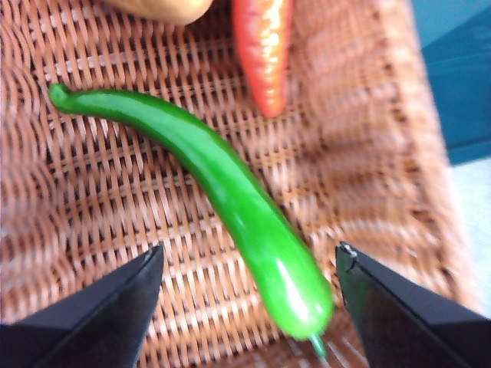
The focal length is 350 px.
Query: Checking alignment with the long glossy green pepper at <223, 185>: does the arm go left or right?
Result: left
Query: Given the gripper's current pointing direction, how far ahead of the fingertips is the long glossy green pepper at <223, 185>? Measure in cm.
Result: 4
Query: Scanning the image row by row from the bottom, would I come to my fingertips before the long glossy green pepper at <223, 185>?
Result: yes
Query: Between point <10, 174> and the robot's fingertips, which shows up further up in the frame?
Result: point <10, 174>
